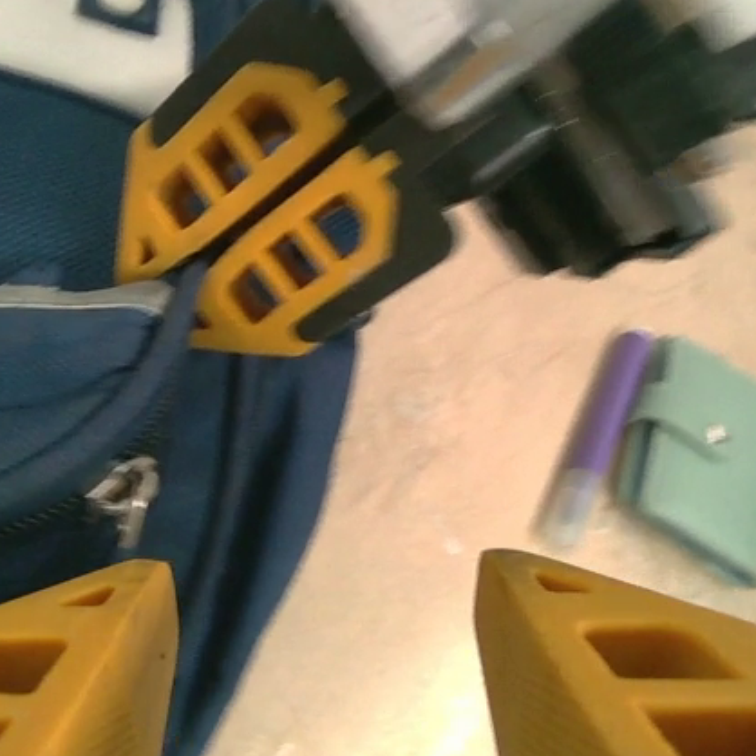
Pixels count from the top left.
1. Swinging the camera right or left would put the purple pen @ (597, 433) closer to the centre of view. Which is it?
right
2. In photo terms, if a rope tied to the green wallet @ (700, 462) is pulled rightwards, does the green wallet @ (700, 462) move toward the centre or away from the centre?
away from the centre
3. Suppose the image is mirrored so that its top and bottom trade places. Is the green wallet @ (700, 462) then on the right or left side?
right
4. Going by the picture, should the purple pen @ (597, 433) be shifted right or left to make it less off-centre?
left
